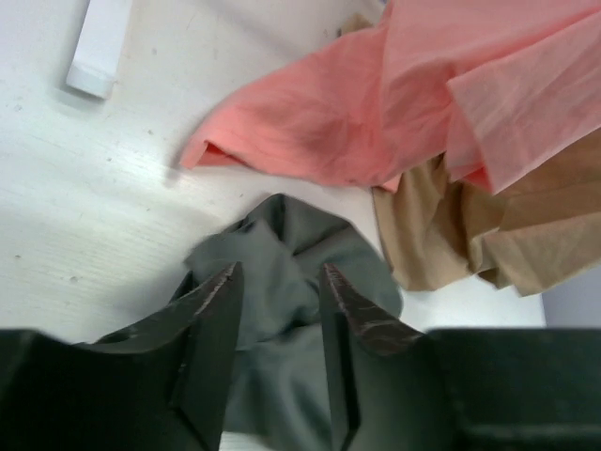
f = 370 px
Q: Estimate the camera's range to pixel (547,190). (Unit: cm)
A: ~40.0 cm
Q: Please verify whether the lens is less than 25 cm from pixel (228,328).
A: yes
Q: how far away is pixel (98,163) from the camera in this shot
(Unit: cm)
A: ~27.3 cm
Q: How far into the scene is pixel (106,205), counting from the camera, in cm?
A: ~26.9 cm
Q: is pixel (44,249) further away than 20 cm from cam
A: yes
